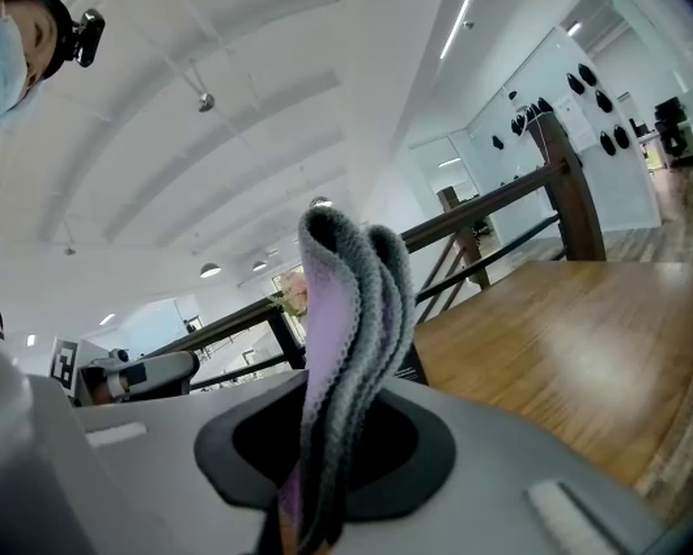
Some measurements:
Input: What's the camera depth reading for the spot at pixel (179, 223)? No need to be exact. Use a full sentence.
Output: The range from the camera to the spot at pixel (179, 223) is 4.0 meters.
Input: Which has the larger depth value, the spot at pixel (186, 199) or the spot at pixel (217, 153)? Use a full sentence.
Output: Of the spot at pixel (186, 199) and the spot at pixel (217, 153), the one farther from the camera is the spot at pixel (186, 199).
Input: Can you tell how far the spot at pixel (198, 189) is from the camera? No need to be exact. Use a full sentence.
Output: From the lens, the spot at pixel (198, 189) is about 3.4 meters away.
Input: Which is farther away in this picture, the spot at pixel (253, 178) or the spot at pixel (273, 128)? Use a full sentence.
Output: Of the spot at pixel (253, 178) and the spot at pixel (273, 128), the camera is farther from the spot at pixel (253, 178).
Input: Estimate depth: the spot at pixel (301, 156). No need to be exact. Use a full sentence.
Output: Looking through the camera, the spot at pixel (301, 156) is about 4.0 meters away.
Input: What is the distance between the spot at pixel (179, 223) and the spot at pixel (186, 199), measured point to point? No need to be exact. Use a full sentence.
Output: Measured point to point, the spot at pixel (179, 223) and the spot at pixel (186, 199) are 0.9 meters apart.
